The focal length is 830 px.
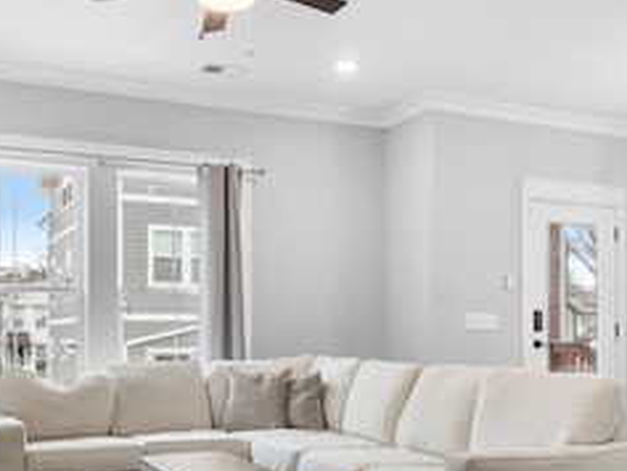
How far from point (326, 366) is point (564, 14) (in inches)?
97.4

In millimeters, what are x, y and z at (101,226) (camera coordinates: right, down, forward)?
(-1425, -49, 5584)

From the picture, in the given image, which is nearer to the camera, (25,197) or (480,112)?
(25,197)

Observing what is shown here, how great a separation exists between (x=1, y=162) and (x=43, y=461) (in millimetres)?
2160

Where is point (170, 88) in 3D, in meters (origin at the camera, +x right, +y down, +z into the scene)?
(-0.99, -1.00, 5.85)

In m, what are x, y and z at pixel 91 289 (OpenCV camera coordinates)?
(-1.48, 0.37, 5.50)

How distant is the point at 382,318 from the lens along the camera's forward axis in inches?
260

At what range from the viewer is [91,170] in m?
5.59

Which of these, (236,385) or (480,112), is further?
(480,112)

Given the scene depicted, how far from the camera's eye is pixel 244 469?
3.53 metres

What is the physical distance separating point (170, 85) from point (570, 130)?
3242 mm

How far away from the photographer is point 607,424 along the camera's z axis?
336 centimetres

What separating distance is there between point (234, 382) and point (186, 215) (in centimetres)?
138

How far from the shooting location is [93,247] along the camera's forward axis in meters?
5.54

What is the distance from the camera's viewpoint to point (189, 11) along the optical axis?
15.0 ft

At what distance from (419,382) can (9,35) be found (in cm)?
304

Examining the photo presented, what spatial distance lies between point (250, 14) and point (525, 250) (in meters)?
3.05

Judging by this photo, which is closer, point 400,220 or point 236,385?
point 236,385

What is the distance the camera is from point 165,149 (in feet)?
19.1

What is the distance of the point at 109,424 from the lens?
4.76m

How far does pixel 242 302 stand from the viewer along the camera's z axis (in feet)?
19.1
